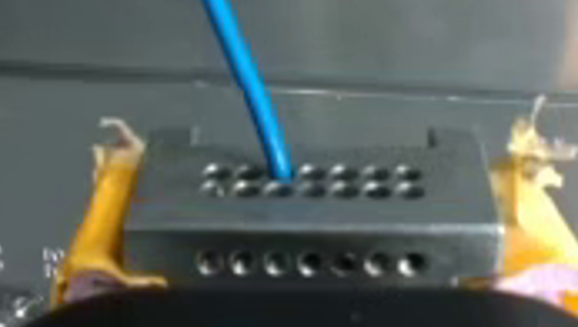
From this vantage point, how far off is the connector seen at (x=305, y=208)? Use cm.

11.1

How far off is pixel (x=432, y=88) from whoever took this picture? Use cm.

24.0

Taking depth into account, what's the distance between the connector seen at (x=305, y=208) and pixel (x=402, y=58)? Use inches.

5.3

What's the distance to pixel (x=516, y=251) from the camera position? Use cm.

11.3

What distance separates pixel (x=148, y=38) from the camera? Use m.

0.258

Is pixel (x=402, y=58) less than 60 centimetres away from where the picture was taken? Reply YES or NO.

YES.

